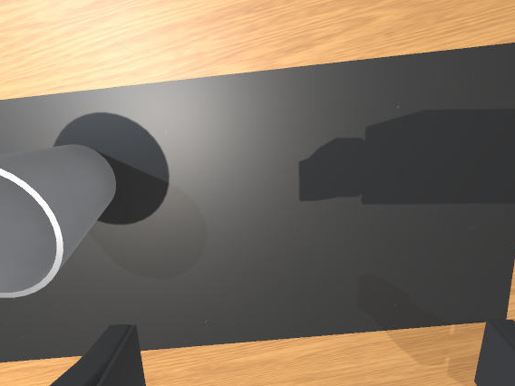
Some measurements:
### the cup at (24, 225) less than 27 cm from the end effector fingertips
Yes.

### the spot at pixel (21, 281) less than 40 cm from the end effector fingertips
Yes.

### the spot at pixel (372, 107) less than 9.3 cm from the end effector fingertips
No.

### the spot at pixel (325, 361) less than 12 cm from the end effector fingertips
No.

